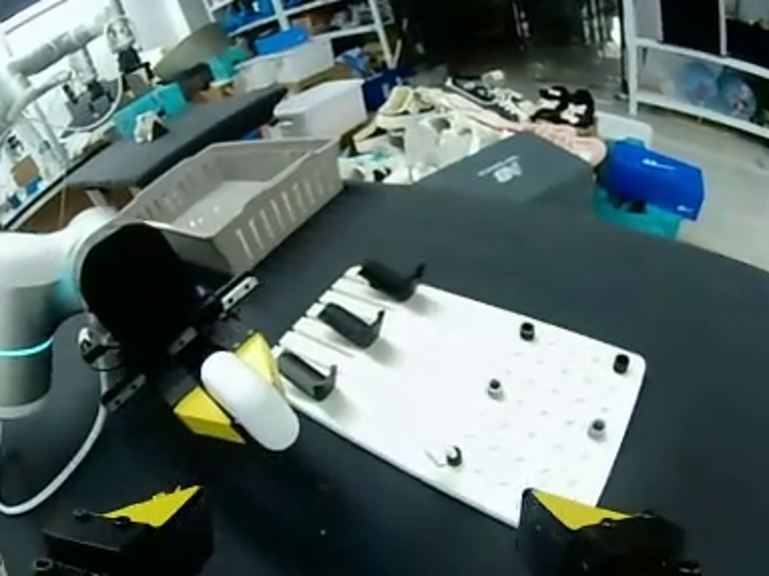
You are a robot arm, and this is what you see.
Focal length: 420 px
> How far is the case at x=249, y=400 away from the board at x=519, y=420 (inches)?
7.3 in.
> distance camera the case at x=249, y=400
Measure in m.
0.183 m.
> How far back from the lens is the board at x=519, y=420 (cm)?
27.8 cm.
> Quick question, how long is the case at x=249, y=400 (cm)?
5.8 cm.
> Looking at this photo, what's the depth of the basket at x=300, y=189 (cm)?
52.8 cm.
